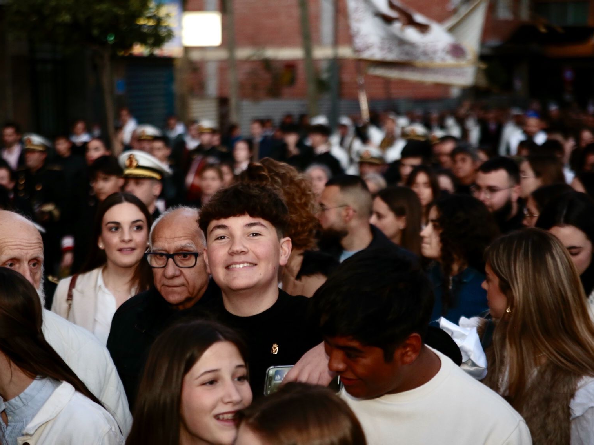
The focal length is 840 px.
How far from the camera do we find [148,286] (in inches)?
200

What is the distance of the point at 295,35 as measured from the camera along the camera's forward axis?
38224 millimetres

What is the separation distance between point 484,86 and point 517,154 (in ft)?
15.6

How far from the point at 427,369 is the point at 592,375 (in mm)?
955

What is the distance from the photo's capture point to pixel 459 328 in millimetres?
3475

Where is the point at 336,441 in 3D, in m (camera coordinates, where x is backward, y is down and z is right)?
(-2.08, 0.54, 0.10)

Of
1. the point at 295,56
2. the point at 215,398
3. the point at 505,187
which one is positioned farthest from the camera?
the point at 295,56

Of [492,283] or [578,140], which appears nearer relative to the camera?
[492,283]

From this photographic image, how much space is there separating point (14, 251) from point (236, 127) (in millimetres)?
16251

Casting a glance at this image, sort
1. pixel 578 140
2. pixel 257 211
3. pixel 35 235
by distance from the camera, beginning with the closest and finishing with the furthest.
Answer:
pixel 257 211 → pixel 35 235 → pixel 578 140

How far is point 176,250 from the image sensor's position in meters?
4.13

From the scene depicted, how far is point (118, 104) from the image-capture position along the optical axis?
24304 millimetres

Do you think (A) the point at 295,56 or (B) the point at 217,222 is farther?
(A) the point at 295,56

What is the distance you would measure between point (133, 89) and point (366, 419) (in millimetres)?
24246

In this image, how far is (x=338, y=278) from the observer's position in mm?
2583

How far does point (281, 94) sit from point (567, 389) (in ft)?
112

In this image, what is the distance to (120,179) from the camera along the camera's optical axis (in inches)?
305

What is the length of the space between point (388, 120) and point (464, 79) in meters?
3.84

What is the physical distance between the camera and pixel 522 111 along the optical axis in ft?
94.1

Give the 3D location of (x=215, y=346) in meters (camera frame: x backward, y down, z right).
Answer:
(-2.71, 0.40, -0.26)

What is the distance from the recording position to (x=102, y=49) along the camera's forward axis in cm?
1720

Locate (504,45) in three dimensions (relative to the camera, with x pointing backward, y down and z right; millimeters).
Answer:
(-41308, -8663, 10125)

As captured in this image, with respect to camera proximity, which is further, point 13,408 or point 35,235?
point 35,235
